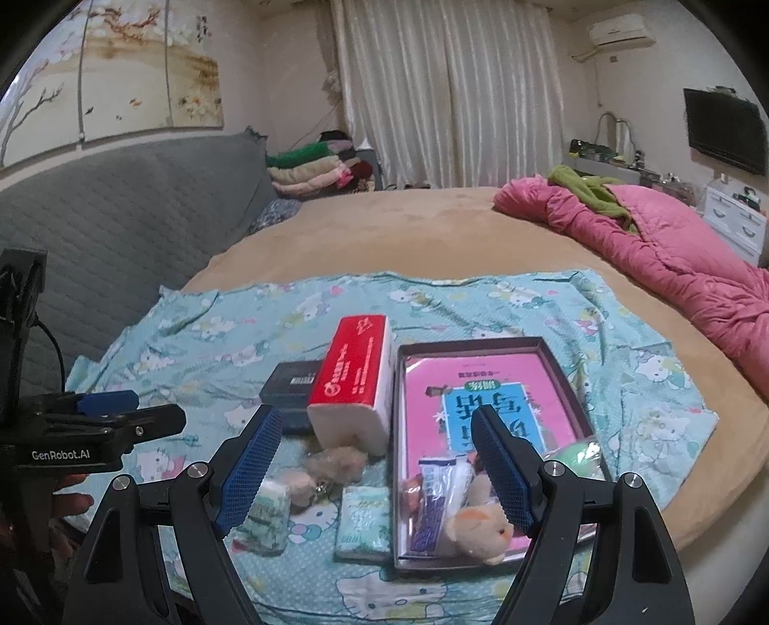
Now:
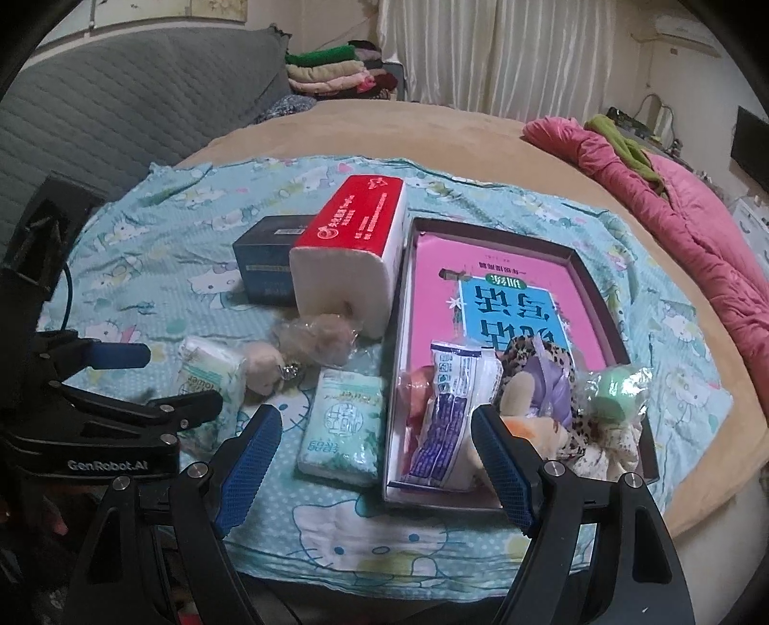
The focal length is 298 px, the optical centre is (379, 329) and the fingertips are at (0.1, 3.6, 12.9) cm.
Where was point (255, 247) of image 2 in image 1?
[278, 397]
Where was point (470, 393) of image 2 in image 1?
[447, 492]
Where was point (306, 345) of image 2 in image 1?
[330, 472]
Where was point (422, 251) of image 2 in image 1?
[410, 375]
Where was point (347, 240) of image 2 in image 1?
[347, 395]
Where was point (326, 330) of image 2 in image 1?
[342, 462]
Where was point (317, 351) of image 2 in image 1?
[338, 475]
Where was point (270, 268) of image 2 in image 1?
[292, 410]
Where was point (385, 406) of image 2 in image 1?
[391, 507]
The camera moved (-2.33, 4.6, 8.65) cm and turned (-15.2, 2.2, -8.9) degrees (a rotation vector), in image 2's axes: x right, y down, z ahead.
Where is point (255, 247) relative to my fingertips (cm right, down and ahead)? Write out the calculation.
Match in image 1: (278, 397)
Lens distortion: too large to triangulate
Depth by eye ≈ 25.4 cm
Right of the camera ≈ -11.5 cm
Down from the camera ≈ -7.6 cm
From the fingertips = (right, down, depth) − fingertips = (-11.5, -7.6, 25.4) − (0.1, 3.6, 12.9) = (-11.6, -11.2, 12.5) cm
If I closed now, would that point be between the fingertips? no
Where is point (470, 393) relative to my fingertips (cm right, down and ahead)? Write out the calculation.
Match in image 1: (447, 492)
Lens distortion: significant, but it mostly cancels in the depth
Corrected for the turn = (447, 492) rotated by (15.2, -2.2, 8.9) degrees = (411, 407)
Shift in x = 411 − 470 = -59 px
Pixels from centre = 411 − 379 = 32 px
Depth = (focal length × move right − pixels from centre × move ahead) / shift = (298 × (-2.33) − 32 × 8.65) / (-59) = (-694.34 − 276.8) / (-59) = -971.14 / (-59) = 16.5 cm
Right of the camera ≈ 5.3 cm
Down from the camera ≈ 3.7 cm
From the fingertips = (right, down, depth) − fingertips = (5.3, 3.7, 16.5) − (0.1, 3.6, 12.9) = (5.2, 0.1, 3.6) cm
If I closed now, would that point be between the fingertips? no
